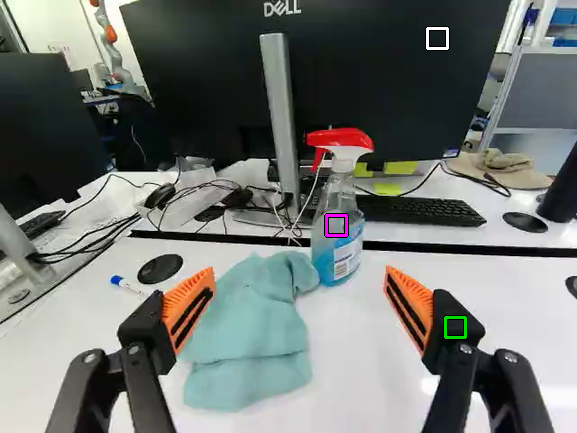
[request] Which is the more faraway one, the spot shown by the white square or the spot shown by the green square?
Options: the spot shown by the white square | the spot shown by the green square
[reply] the spot shown by the white square
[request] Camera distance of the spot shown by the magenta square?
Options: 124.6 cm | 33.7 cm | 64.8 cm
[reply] 33.7 cm
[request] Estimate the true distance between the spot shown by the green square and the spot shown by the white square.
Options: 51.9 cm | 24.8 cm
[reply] 51.9 cm
